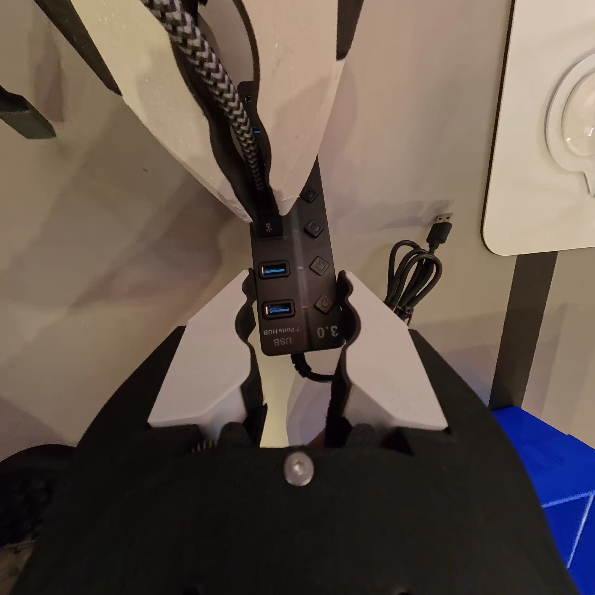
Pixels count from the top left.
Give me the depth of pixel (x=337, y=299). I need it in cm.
13.4 cm

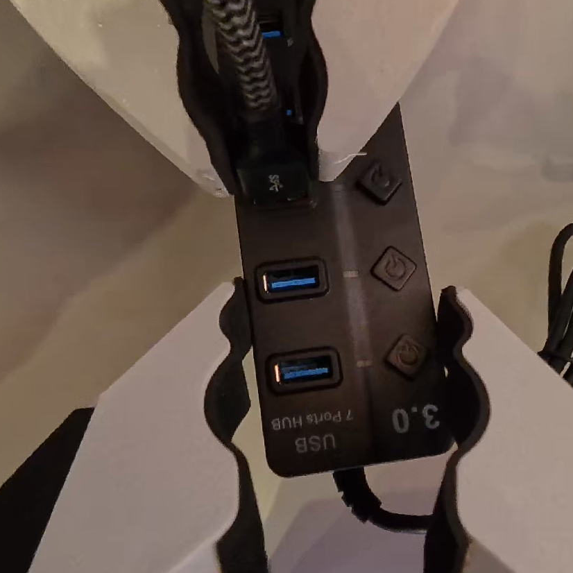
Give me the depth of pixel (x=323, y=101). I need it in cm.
10.1 cm

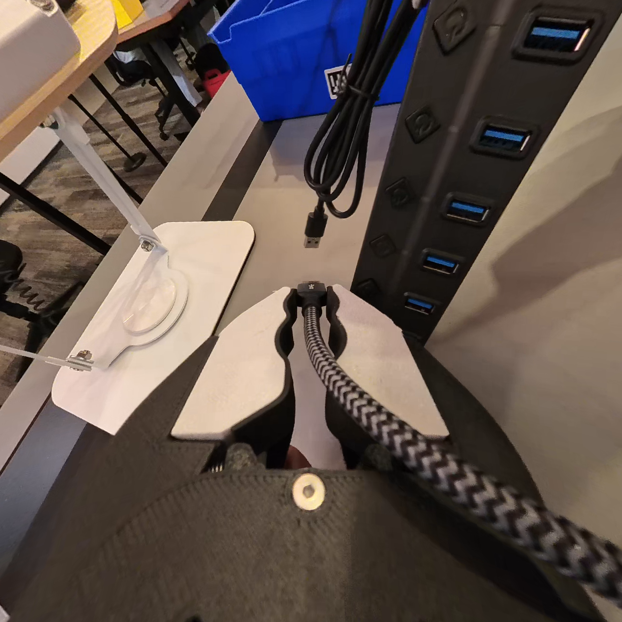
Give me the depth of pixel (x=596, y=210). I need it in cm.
17.7 cm

